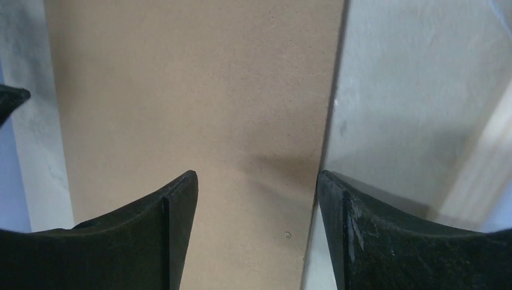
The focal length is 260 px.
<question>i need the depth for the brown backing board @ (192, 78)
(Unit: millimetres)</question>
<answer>roughly 187 mm</answer>
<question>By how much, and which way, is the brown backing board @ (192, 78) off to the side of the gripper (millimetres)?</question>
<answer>left: 47 mm</answer>
